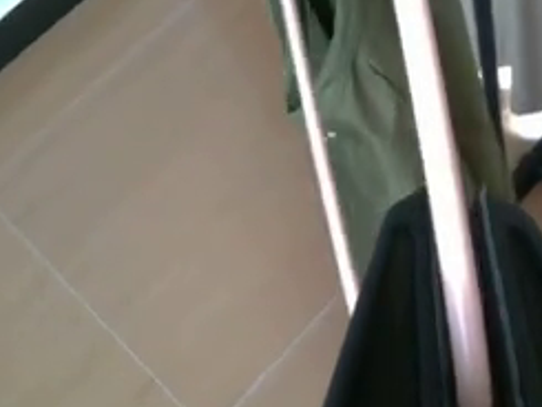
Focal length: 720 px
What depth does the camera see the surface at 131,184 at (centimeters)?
154.5 centimeters
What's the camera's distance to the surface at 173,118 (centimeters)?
160.2 centimeters
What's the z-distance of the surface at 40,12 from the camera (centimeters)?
191.6 centimeters
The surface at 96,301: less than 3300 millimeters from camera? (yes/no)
Yes
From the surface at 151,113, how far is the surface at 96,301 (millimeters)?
441 millimeters
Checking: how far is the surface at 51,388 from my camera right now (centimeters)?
135.0 centimeters
